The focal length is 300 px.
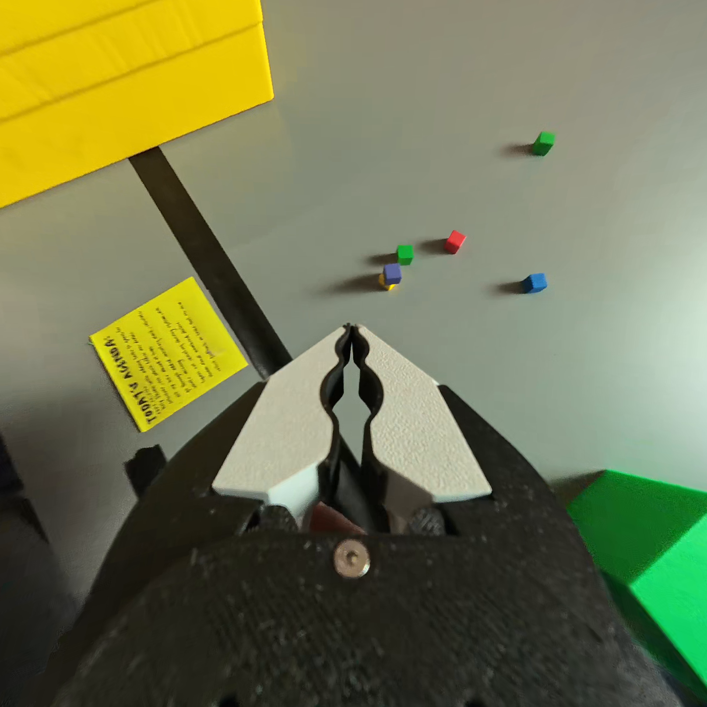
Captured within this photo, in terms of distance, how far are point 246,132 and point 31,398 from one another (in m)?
0.242

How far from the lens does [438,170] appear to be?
22.9 cm

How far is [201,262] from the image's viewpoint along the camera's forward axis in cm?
21.3

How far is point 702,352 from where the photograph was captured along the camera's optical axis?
20.3 centimetres

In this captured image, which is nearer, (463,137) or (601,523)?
(601,523)

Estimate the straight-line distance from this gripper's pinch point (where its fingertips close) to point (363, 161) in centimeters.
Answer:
15.5

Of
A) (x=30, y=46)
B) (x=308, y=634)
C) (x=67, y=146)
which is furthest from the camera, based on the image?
(x=67, y=146)

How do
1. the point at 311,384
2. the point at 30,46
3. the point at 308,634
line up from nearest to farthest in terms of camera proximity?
the point at 308,634 → the point at 311,384 → the point at 30,46

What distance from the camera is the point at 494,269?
0.214 metres

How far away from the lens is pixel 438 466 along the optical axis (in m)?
0.069

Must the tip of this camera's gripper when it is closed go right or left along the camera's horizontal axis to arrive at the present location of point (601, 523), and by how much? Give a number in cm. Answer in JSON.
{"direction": "right", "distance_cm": 13.2}

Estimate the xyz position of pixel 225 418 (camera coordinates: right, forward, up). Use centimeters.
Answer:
(-3.5, 8.2, -1.8)

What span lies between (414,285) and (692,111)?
0.276 m

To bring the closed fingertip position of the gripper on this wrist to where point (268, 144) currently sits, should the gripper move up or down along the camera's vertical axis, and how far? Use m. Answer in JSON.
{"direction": "up", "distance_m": 0.148}

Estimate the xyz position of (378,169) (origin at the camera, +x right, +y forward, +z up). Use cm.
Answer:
(1.9, 22.8, 14.1)

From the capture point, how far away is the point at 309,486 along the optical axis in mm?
69

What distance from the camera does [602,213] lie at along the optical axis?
0.732ft

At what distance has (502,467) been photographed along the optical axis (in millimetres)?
69

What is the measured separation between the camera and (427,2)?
0.259 metres

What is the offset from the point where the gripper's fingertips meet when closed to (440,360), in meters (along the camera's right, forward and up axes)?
(0.059, 0.049, -0.019)

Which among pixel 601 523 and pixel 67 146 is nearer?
pixel 601 523

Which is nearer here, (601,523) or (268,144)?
(601,523)

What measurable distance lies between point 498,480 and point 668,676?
0.236 m

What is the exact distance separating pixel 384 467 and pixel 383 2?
0.384 m

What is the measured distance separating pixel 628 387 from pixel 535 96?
23.9cm

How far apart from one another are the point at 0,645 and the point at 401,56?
0.483 metres

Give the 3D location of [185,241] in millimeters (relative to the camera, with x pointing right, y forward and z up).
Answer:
(-122, 215, 81)
